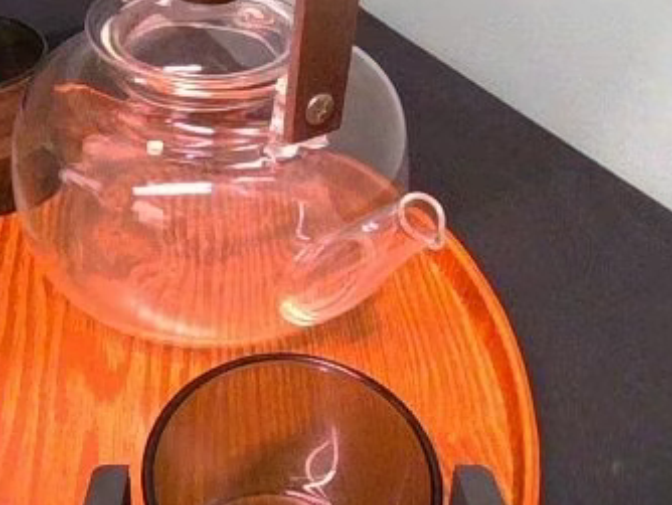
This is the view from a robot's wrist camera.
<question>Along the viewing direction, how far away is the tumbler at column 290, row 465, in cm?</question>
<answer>about 21.1 cm</answer>
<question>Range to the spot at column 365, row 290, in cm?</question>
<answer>about 24.8 cm</answer>
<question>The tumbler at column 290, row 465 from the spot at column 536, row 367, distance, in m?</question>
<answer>about 0.116 m</answer>
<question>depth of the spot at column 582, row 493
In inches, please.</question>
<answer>about 9.9 in</answer>
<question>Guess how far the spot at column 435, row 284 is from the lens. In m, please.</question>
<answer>about 0.311 m</answer>
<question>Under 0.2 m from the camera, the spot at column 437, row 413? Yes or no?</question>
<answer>no</answer>
